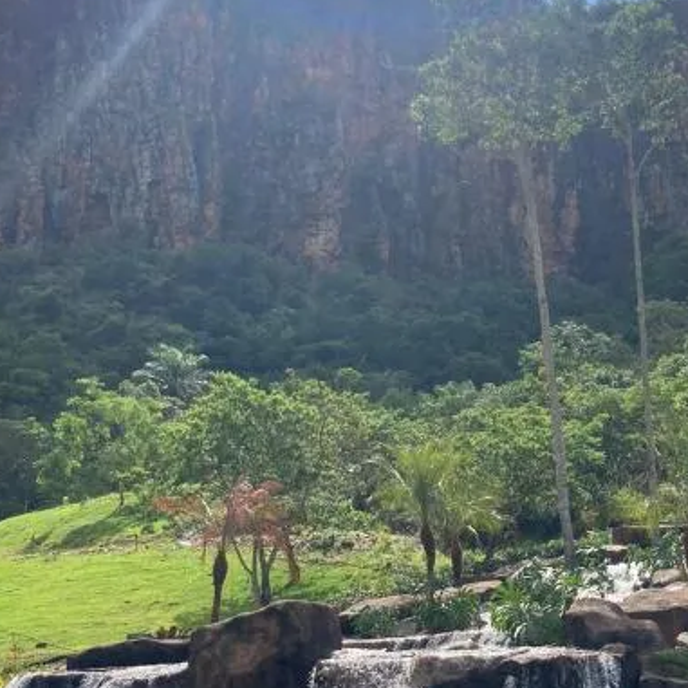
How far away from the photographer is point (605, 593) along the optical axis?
2809 centimetres

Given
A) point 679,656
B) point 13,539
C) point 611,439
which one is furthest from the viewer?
point 13,539

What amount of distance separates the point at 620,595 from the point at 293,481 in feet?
40.8

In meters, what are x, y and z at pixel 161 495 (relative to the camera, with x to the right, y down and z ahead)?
(-6.41, 5.36, 38.49)

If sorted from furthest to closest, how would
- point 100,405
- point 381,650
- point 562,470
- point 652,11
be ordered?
point 100,405 → point 652,11 → point 562,470 → point 381,650

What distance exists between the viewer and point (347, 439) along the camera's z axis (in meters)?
47.8

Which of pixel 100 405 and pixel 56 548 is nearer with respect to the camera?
pixel 56 548

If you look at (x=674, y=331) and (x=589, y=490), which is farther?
(x=674, y=331)

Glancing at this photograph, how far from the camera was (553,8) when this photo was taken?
36.4 metres

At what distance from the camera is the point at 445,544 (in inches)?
1410

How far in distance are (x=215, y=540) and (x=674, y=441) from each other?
1686 cm

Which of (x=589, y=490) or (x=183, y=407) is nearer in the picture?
(x=589, y=490)

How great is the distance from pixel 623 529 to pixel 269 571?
12.6 metres

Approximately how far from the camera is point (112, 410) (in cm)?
6645

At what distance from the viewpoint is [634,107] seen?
130 feet

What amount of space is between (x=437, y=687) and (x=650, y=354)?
56.2m

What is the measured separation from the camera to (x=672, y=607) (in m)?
22.9

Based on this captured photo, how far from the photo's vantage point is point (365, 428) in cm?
4884

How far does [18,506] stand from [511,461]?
149 ft

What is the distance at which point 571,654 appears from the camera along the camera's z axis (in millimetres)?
20069

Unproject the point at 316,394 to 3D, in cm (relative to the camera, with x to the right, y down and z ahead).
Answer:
(-127, 241, 5149)

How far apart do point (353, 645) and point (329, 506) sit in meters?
12.1

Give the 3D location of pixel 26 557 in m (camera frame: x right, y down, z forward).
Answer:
(-14.39, 9.68, 49.79)
